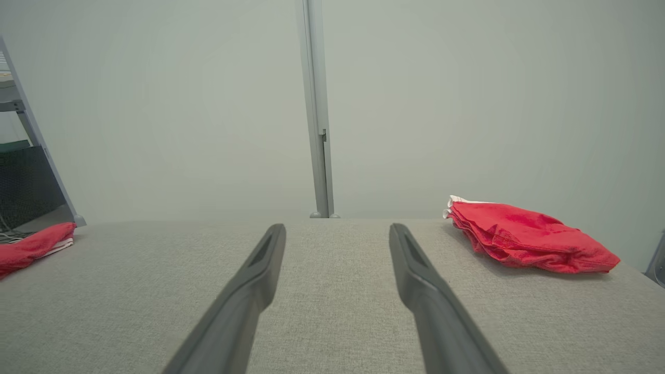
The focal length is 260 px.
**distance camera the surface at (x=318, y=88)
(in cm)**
69 centimeters.

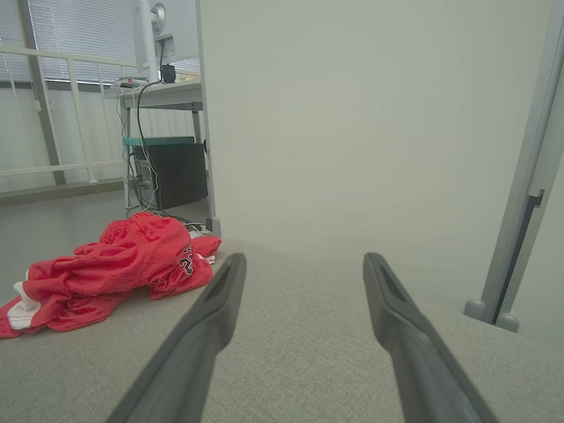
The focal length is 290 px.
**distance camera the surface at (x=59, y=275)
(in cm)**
36 centimeters.

